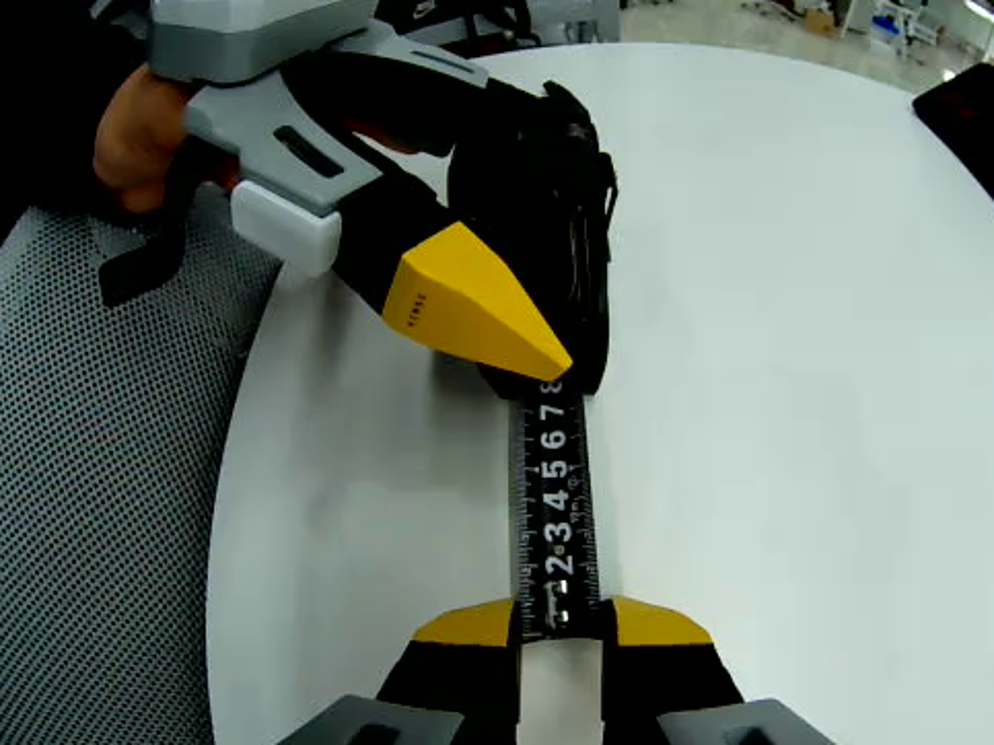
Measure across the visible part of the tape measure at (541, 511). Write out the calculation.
Actual span ≈ 2.3 cm
Edge pixels: (512, 513), (592, 508)
Span in pixels = √((592 − 512)² + (513 − 508)²) = 80 px
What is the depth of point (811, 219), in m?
0.201
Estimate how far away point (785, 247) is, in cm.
19.1
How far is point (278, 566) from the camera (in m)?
0.136
